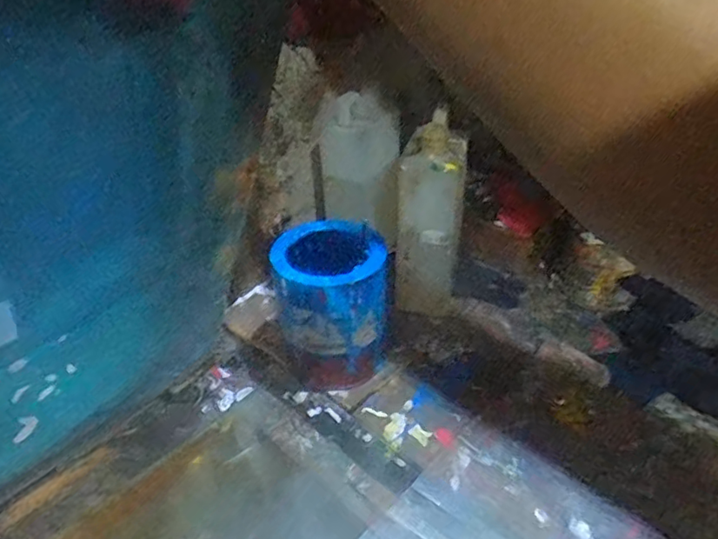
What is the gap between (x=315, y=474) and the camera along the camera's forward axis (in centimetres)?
51.9

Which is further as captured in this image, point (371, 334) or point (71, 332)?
point (371, 334)

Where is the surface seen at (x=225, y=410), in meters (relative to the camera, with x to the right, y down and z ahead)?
(-0.135, 0.143, 0.582)

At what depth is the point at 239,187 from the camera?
1.127 feet

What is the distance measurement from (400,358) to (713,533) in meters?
0.311

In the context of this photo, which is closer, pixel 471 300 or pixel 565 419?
pixel 565 419

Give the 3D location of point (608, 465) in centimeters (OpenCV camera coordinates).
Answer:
(22.8, 17.9, 52.6)

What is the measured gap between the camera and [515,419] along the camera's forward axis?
0.564 meters

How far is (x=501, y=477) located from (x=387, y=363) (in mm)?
163

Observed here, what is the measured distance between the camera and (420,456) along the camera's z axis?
53.4 centimetres

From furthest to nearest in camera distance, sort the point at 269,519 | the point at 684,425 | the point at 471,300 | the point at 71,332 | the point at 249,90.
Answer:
the point at 471,300
the point at 684,425
the point at 269,519
the point at 71,332
the point at 249,90

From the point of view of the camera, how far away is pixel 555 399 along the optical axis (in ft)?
1.906

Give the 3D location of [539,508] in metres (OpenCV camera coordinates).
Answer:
(0.155, 0.204, 0.494)

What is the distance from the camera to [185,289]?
15.61 inches

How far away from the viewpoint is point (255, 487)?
0.514 metres

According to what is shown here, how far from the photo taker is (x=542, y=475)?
0.518 meters

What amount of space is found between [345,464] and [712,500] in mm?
317

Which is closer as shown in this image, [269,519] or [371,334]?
[269,519]

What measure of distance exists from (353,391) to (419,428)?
0.252ft

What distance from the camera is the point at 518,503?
49.7cm

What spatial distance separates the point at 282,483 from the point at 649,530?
0.310 m

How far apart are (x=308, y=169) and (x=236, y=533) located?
449 mm

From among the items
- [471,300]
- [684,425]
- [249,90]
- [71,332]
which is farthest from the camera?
[471,300]
